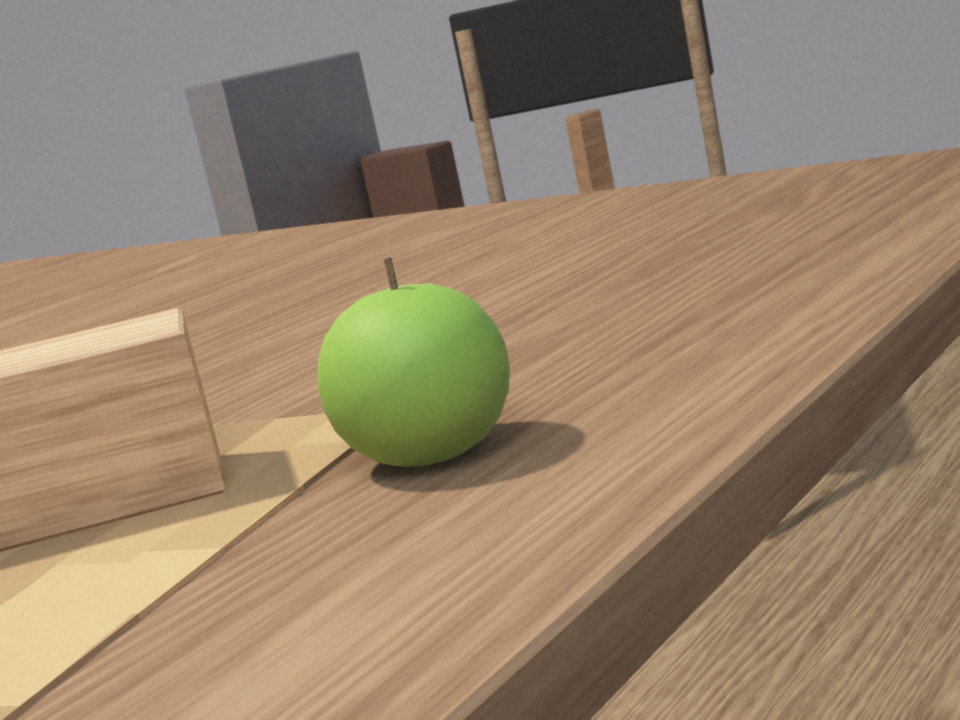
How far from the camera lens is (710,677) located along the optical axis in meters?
1.723

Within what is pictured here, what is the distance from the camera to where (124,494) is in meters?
0.447

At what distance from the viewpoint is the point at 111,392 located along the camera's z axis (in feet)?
1.443

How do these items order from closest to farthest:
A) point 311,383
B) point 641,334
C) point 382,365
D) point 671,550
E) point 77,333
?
point 671,550
point 382,365
point 77,333
point 641,334
point 311,383

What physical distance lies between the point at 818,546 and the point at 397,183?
1.018 meters

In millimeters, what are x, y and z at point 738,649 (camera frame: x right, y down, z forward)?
(329, 369, 1779)

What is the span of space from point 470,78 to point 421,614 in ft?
6.928

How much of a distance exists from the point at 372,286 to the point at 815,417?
0.403 m

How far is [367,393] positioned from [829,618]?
151.0 cm

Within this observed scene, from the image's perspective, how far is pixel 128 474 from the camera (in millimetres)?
446

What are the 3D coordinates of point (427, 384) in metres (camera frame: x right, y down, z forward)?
(-0.016, 0.007, 0.415)

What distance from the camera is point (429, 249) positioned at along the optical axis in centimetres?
88.7

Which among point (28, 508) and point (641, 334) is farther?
point (641, 334)

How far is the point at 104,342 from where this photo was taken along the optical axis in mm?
448

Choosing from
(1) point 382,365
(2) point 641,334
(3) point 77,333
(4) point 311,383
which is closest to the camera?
(1) point 382,365

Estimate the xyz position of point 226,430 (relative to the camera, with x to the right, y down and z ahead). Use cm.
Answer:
(-9.7, 2.7, 53.5)

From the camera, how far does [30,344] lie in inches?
18.72

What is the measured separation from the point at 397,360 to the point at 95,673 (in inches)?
5.04

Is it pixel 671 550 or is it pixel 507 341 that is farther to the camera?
pixel 507 341

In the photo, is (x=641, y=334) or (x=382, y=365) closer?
(x=382, y=365)

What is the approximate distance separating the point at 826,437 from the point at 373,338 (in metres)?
0.146

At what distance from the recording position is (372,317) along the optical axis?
42.4 cm

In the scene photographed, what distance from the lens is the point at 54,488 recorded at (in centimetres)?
44.2
